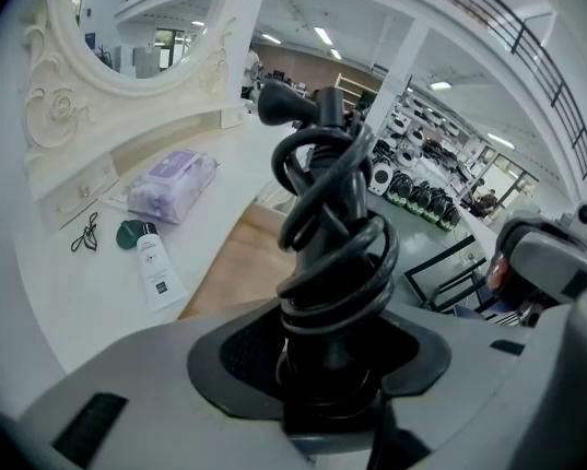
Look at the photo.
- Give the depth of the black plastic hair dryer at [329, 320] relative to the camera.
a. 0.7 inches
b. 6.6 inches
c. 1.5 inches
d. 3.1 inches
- d.
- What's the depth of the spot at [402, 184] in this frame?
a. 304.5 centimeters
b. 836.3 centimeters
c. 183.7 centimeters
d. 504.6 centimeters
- c.
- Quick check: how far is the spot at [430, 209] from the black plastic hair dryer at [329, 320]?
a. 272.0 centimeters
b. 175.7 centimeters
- a.
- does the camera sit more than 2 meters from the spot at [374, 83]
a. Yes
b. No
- a.
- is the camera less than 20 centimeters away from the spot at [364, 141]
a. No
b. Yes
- b.
